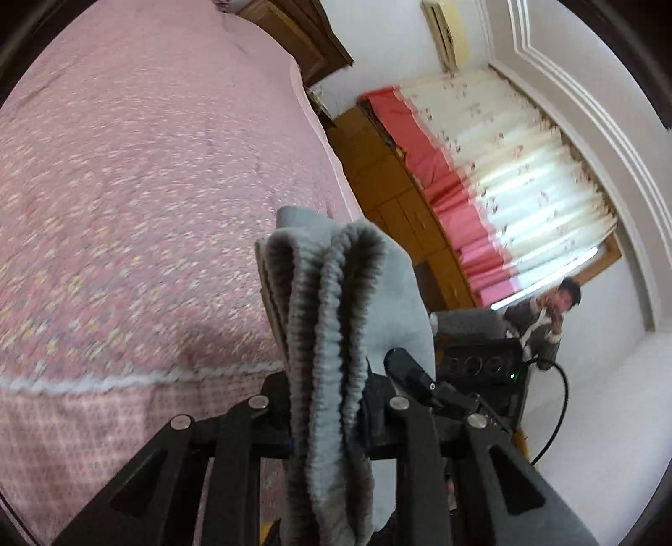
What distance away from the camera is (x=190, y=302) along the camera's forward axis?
0.22 metres

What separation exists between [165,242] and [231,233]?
4.10 inches

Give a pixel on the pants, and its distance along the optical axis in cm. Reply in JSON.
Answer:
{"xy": [336, 318], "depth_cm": 8.2}

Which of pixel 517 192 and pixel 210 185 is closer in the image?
pixel 210 185

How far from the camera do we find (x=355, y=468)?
7.9cm

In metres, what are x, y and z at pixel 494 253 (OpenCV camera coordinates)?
(1.324, -0.225, 1.752)

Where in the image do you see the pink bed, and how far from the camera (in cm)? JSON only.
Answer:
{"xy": [139, 177], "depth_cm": 20.9}

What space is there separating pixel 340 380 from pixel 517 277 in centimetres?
218.1

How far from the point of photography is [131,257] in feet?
0.59

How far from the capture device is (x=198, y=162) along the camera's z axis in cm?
30.1

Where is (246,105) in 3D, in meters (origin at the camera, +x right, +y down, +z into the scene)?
(-0.208, -0.440, 0.509)

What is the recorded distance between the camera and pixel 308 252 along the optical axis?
84 millimetres

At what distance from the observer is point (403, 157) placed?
201.0 cm

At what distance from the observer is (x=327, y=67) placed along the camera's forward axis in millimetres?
1638

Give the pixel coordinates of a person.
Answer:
(550, 311)

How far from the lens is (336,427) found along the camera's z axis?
7.8 centimetres

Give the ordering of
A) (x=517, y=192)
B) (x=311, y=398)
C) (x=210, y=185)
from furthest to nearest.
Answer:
(x=517, y=192)
(x=210, y=185)
(x=311, y=398)

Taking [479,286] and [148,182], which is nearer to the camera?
[148,182]

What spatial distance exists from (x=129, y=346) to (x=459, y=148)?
2.48 m

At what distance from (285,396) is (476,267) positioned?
2.10 m
